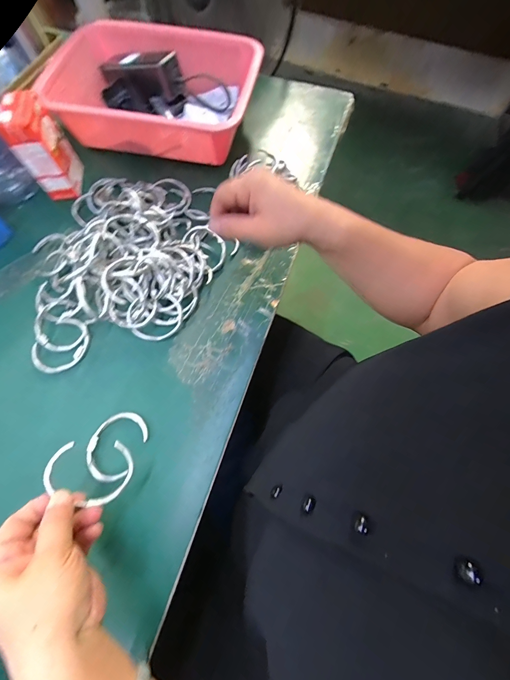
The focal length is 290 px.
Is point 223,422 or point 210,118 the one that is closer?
point 223,422

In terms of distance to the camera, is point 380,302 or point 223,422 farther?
point 380,302

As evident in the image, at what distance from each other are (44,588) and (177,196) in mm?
451

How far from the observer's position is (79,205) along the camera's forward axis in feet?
1.37

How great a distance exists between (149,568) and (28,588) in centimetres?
11.3

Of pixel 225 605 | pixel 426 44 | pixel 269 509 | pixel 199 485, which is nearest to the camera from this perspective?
pixel 269 509

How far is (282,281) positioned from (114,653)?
1.233 feet

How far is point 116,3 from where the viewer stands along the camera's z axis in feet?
4.55

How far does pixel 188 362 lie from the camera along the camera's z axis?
0.34 metres

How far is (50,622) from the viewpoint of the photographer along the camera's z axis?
0.595ft

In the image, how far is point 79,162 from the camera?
44.3 centimetres

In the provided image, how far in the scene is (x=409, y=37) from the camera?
4.268 ft

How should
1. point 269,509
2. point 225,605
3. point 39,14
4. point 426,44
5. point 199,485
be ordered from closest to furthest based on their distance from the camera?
point 269,509 → point 199,485 → point 225,605 → point 39,14 → point 426,44

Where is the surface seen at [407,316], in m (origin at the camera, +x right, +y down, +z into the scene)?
(0.187, -0.028, 0.353)

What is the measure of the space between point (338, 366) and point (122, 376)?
0.32m

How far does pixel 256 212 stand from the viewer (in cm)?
27.3

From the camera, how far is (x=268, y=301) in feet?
1.24

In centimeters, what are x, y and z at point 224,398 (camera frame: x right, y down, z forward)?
(-3.5, 6.7, 32.8)

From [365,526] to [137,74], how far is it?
63.7 cm

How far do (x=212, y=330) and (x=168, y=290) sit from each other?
7.1 centimetres

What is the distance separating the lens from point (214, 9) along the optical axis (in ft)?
1.80

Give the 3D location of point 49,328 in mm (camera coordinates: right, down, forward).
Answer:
(-252, -14, 353)
